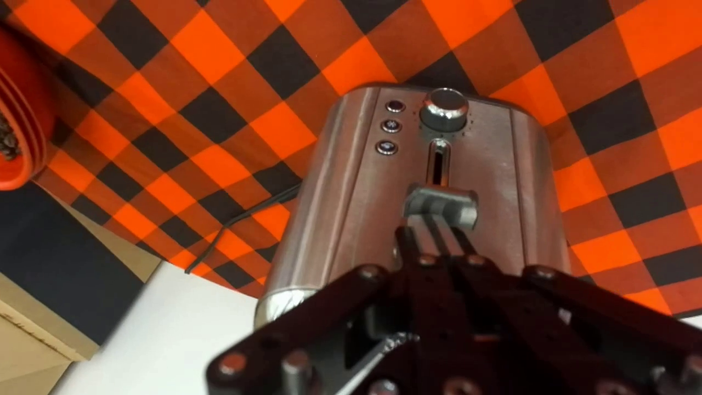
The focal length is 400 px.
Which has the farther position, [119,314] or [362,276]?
[119,314]

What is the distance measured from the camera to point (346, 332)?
4.26 inches

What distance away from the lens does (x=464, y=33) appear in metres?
0.243

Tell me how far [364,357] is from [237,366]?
0.045 m

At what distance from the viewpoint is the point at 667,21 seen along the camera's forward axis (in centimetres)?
21.8

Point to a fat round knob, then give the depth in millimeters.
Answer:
(444, 109), 225 millimeters

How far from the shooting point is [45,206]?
718mm

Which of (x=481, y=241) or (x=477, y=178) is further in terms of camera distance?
(x=477, y=178)

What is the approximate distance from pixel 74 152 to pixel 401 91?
33.3cm

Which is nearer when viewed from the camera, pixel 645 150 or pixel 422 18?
pixel 422 18

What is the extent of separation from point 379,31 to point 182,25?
0.137 m

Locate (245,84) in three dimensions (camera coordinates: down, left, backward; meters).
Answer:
(-0.084, 0.079, -0.298)

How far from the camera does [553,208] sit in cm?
21.1

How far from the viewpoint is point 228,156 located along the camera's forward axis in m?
0.350

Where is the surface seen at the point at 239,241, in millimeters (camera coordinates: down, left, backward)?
(46, 120, -430)

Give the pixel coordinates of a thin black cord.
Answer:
(252,210)

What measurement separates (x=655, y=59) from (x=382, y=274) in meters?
0.223

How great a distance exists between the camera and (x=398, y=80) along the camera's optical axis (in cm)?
27.1

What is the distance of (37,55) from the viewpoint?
0.321m
